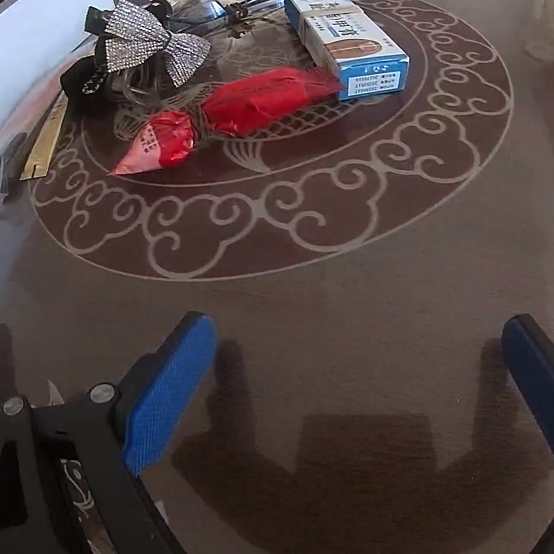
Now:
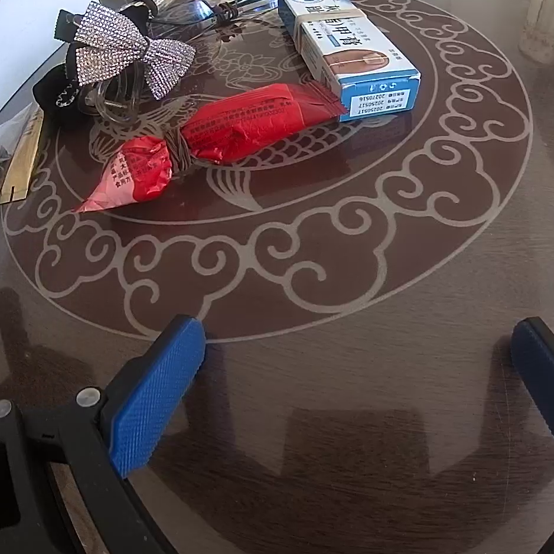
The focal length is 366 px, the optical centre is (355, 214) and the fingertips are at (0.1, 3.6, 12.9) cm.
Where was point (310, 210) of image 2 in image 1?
[313, 171]
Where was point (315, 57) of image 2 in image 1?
[317, 47]
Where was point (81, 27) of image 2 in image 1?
[110, 21]
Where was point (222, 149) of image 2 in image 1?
[237, 122]
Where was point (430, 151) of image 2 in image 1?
[419, 123]
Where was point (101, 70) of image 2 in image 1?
[128, 59]
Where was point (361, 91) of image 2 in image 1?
[357, 72]
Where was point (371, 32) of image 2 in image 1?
[367, 25]
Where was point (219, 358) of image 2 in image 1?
[235, 300]
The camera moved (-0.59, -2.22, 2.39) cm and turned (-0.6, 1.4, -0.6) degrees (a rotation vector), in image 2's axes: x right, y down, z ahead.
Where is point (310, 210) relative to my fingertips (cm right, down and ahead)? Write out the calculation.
In image 1: (313, 171)
Lens distortion: small
Corrected for the turn = (313, 171) rotated by (0.6, -1.4, 0.6) degrees = (304, 166)
Disparity in y = 166 - 210 = -44 px
Pixels from centre = 166 - 214 = -48 px
Depth = (focal length * move down - pixels from centre * move ahead) / disparity = (366 * (-2.22) - (-48) * 2.39) / (-44) = (-812.52 - (-114.72)) / (-44) = -697.8 / (-44) = 15.9 cm
Right of the camera = (x - centre x) * depth / focal length = (310 - 355) * 15.9 / 366 = -2.0 cm
Down from the camera = (y - centre y) * depth / focal length = (210 - 214) * 15.9 / 366 = -0.2 cm
From the fingertips = (right, down, depth) - fingertips = (-2.0, -0.2, 15.9) - (0.1, 3.6, 12.9) = (-2.1, -3.8, 3.0) cm
Between the fingers? no
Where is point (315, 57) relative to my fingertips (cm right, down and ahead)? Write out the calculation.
In image 1: (317, 47)
Lens distortion: too large to triangulate
Depth by eye: about 19.5 cm
Right of the camera: about -2.3 cm
Down from the camera: about -9.0 cm
From the fingertips = (right, down, depth) - fingertips = (-2.3, -9.0, 19.5) - (0.1, 3.6, 12.9) = (-2.4, -12.6, 6.6) cm
Between the fingers? no
